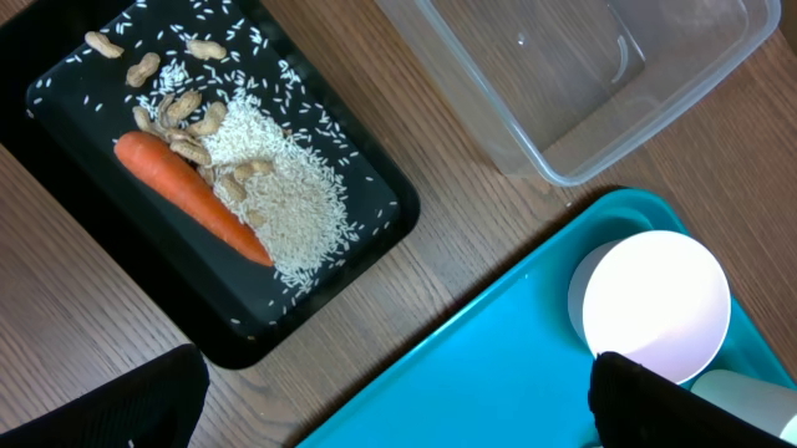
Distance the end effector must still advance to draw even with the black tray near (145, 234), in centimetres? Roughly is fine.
20
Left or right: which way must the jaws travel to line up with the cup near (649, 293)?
right
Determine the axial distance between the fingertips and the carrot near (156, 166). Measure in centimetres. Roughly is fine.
20
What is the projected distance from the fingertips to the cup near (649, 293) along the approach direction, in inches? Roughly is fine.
8
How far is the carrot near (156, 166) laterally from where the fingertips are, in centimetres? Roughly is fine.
17 to the left
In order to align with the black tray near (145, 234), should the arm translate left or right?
left
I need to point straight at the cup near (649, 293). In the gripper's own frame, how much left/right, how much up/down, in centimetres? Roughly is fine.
21 to the right and 13 down
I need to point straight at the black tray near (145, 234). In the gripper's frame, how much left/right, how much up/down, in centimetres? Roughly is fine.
19 to the left and 7 down
